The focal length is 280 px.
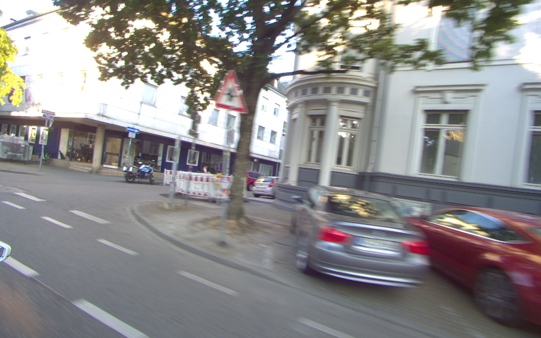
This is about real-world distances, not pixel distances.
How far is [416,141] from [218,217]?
278 inches

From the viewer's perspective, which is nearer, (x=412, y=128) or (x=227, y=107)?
(x=227, y=107)

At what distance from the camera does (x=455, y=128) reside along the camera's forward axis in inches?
361

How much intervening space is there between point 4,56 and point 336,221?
2396 cm

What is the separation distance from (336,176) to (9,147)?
63.7 ft

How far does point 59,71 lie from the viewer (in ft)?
67.9

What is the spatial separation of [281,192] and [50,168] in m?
15.9

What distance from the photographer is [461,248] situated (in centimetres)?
455

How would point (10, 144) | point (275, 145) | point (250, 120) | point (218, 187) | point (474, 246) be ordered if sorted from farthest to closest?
1. point (275, 145)
2. point (10, 144)
3. point (218, 187)
4. point (250, 120)
5. point (474, 246)

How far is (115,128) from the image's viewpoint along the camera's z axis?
1937 centimetres

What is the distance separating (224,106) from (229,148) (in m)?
20.8

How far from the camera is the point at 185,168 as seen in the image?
23.8m

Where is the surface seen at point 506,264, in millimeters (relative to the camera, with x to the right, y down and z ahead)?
(3100, 1115, 3676)

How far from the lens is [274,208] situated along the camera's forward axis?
12.2m

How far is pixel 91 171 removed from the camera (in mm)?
18074

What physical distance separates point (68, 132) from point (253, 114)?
20138 mm

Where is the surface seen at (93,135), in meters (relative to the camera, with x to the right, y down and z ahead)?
(-14.00, -3.15, 21.86)

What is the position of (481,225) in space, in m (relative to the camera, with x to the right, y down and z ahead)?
(3.61, 0.81, 4.79)

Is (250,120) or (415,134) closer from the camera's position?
(250,120)

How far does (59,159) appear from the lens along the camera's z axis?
20160 mm

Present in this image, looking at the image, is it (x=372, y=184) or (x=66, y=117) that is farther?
(x=66, y=117)

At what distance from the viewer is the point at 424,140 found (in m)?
11.4

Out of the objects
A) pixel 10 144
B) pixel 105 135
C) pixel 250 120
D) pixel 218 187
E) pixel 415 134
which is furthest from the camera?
pixel 105 135
